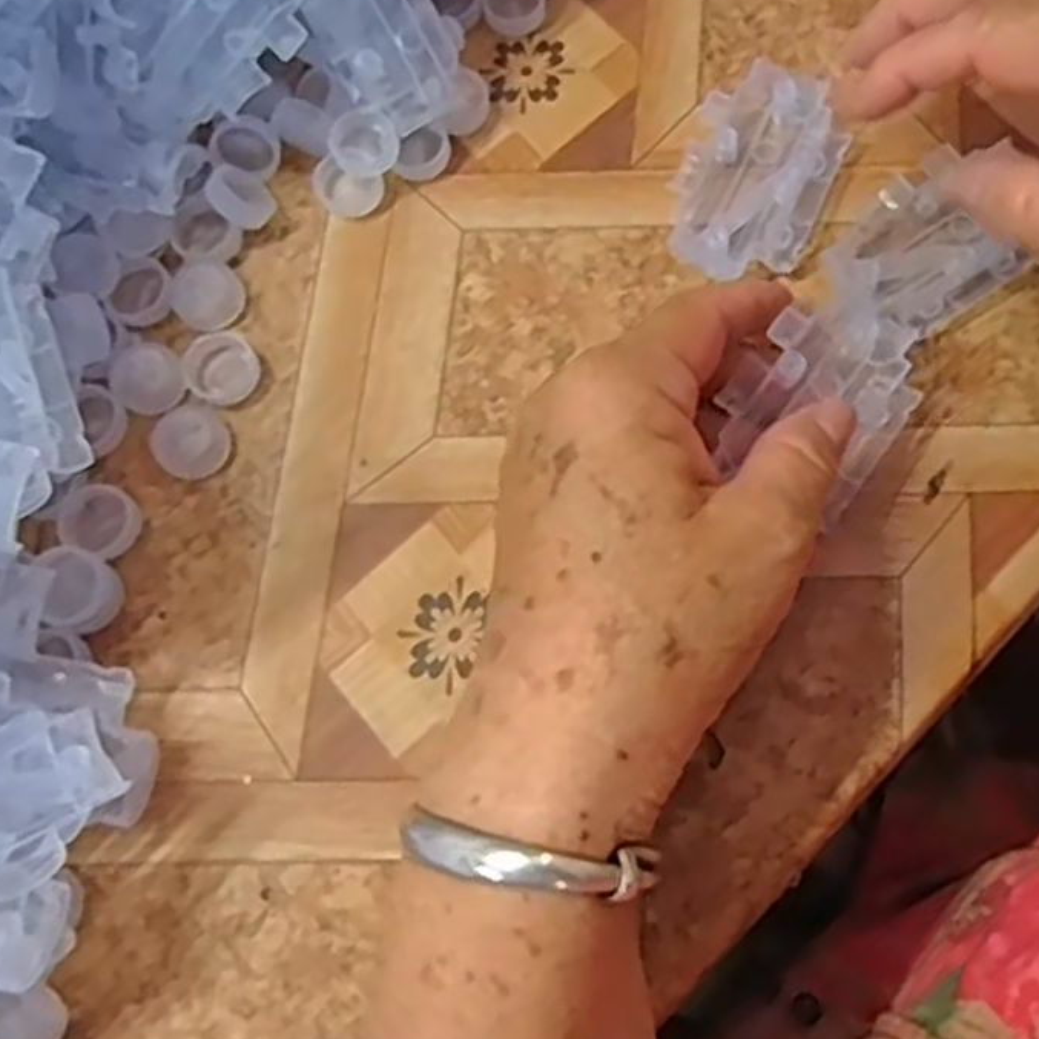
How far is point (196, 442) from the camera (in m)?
0.317
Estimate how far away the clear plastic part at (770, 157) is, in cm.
34.5
